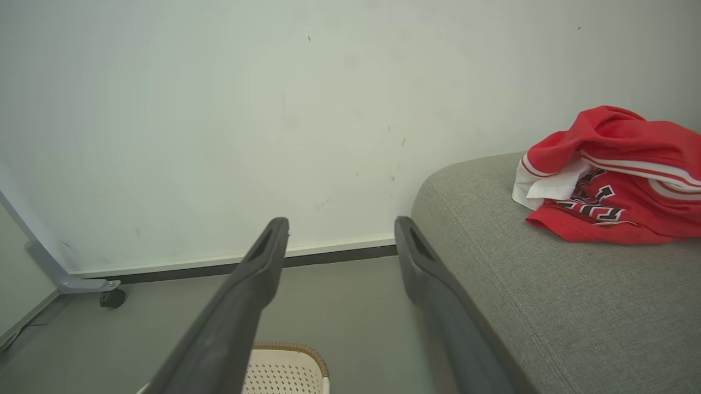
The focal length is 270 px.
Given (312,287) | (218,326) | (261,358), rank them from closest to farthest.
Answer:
(218,326), (261,358), (312,287)

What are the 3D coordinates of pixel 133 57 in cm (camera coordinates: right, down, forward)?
(-46.5, -34.5, 53.4)

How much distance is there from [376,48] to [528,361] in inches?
22.73

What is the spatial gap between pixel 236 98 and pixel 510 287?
0.624m

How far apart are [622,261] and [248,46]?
680 mm

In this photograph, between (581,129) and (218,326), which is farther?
(581,129)

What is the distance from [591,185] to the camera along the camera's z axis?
0.284m

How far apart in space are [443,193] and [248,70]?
0.478 metres

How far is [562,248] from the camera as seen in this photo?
10.81 inches

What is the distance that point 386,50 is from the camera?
1.754 ft

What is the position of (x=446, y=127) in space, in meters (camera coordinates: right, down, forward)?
(0.224, -0.215, 0.614)

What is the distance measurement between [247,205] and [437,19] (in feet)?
2.019

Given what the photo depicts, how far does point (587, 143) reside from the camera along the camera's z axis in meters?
0.261

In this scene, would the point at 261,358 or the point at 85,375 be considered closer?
the point at 261,358

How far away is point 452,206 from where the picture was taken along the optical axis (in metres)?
0.414

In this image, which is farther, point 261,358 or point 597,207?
point 261,358

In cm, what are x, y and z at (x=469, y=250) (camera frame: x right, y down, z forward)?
(15.6, 4.3, 34.4)

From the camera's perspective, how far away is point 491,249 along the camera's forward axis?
1.044 ft

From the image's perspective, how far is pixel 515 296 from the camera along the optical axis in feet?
0.870

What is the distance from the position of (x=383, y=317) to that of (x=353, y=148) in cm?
41.8

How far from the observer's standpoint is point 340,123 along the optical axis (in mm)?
610

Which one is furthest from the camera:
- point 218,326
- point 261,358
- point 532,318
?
point 261,358

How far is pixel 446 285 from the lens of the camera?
0.241 feet
